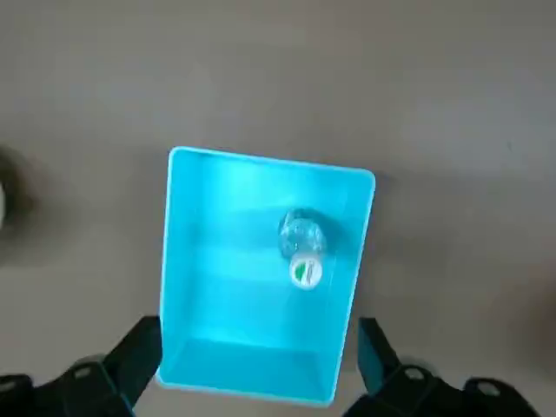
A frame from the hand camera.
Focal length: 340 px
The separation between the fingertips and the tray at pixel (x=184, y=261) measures 35.2 centimeters.
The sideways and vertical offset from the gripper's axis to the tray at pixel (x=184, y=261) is 13.3 centimeters to the left and 6.0 centimeters down.
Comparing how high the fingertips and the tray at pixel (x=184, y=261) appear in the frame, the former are lower.
